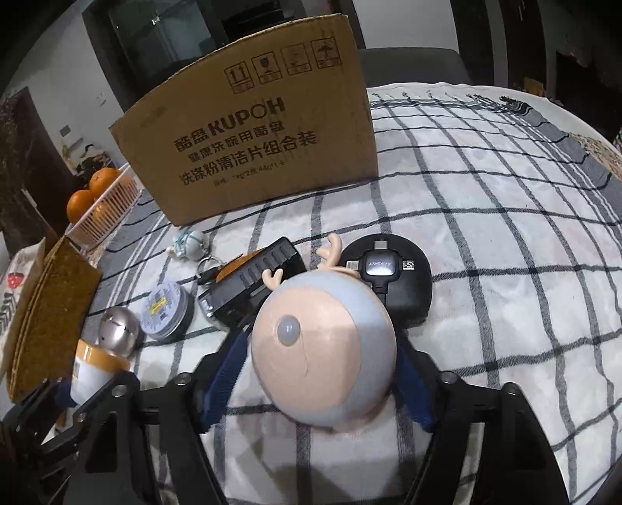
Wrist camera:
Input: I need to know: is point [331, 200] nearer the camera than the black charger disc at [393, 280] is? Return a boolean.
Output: False
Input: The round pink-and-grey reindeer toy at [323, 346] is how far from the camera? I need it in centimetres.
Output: 8.4 centimetres.
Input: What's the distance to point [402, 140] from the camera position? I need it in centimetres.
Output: 24.5 centimetres.
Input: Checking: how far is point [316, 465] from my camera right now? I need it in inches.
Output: 3.5 inches.
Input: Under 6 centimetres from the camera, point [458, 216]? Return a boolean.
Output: False
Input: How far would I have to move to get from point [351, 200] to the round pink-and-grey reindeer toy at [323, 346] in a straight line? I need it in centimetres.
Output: 14.4 centimetres.
